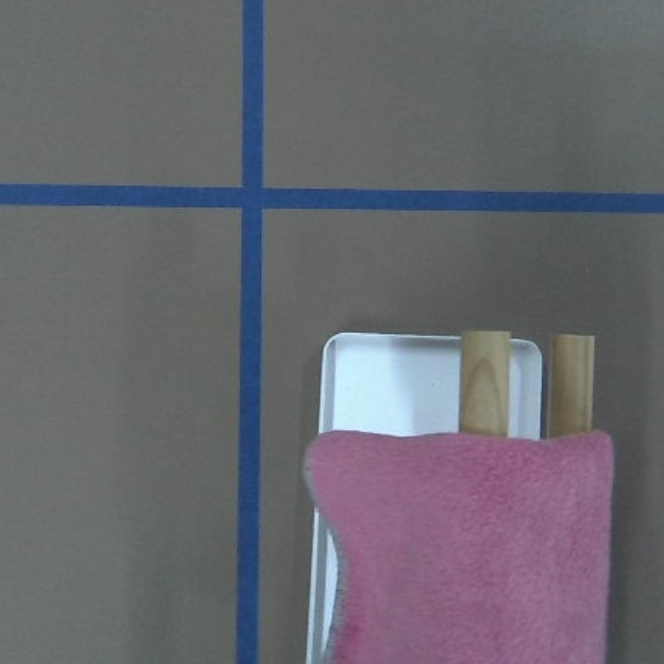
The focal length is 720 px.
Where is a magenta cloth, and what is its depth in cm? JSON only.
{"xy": [472, 539], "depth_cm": 20.9}
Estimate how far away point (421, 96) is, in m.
0.360
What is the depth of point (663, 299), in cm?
36.6
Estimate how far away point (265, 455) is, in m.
0.342
